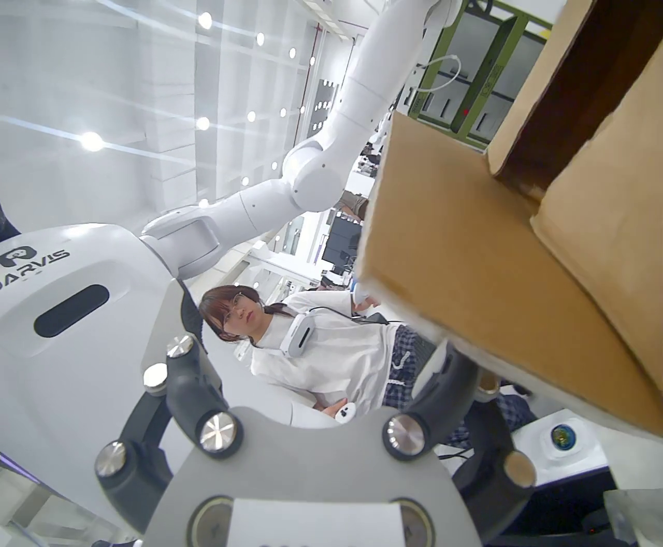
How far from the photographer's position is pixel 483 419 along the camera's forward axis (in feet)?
0.236

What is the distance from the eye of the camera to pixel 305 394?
36.35 inches

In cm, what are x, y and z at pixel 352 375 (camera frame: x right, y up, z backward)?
(10.3, -38.4, -85.5)

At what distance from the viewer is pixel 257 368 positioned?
3.141ft

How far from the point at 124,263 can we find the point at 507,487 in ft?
1.221

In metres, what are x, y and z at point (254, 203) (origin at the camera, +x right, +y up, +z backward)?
(-0.123, 0.110, -0.444)

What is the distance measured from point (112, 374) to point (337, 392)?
29.58 inches

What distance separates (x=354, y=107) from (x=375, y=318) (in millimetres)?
866

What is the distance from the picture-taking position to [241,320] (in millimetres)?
920

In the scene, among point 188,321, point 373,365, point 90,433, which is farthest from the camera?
point 373,365

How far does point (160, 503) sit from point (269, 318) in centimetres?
96.8

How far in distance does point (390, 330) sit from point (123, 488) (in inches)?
37.41

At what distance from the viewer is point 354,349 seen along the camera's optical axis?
3.021 feet

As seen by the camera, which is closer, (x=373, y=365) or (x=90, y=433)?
(x=90, y=433)

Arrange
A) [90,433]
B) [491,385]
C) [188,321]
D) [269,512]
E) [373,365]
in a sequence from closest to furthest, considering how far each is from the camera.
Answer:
1. [269,512]
2. [491,385]
3. [188,321]
4. [90,433]
5. [373,365]

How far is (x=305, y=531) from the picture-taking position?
0.043 m

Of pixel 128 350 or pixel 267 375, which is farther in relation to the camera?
pixel 267 375

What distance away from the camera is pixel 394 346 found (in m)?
0.861

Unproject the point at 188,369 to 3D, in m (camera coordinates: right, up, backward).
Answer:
(-0.042, -0.033, -0.076)

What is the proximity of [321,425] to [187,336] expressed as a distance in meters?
0.313

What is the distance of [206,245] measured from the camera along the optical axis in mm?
455

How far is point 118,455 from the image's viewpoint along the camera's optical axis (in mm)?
60

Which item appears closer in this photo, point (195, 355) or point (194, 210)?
point (195, 355)
